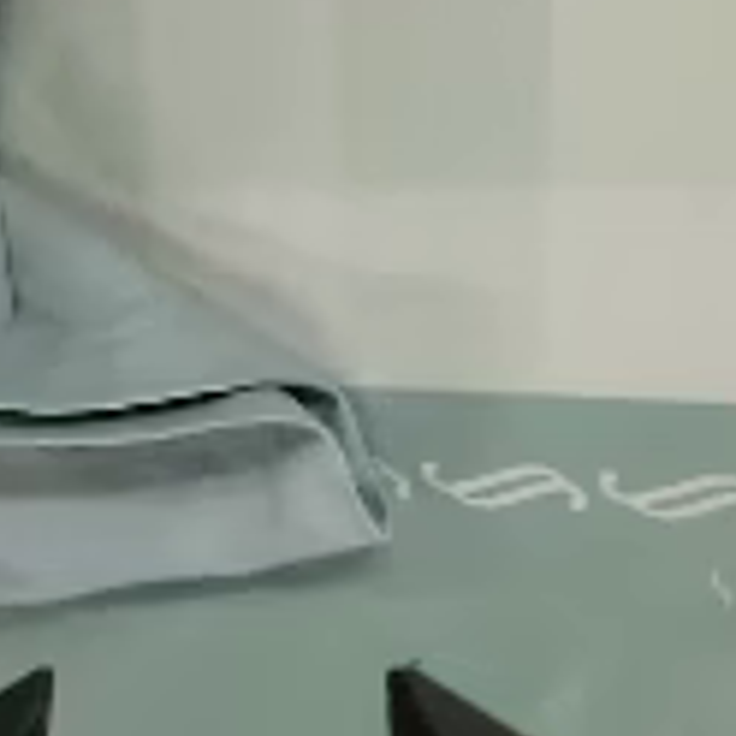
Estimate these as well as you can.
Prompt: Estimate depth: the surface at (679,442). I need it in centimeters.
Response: 27.4 centimeters

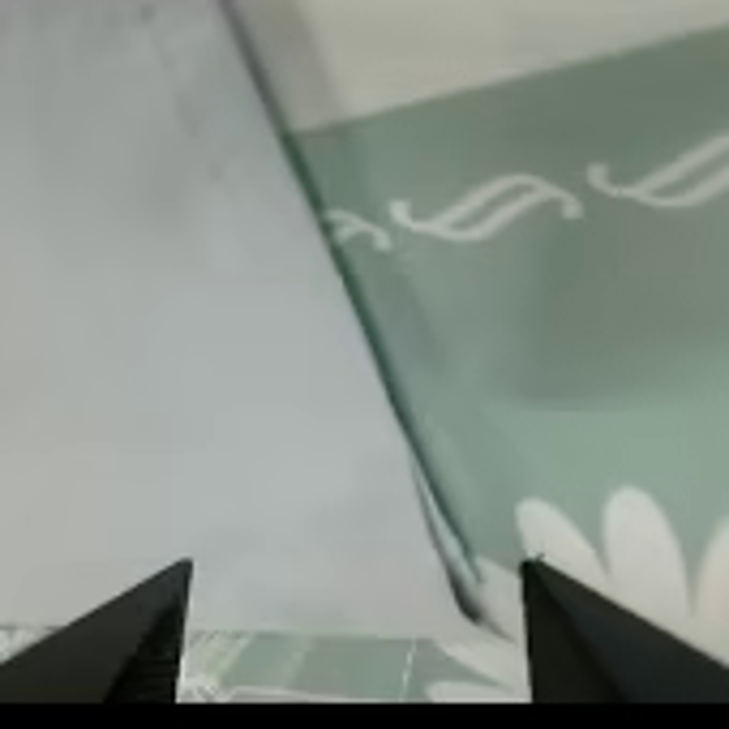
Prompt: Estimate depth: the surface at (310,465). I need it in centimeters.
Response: 22.6 centimeters

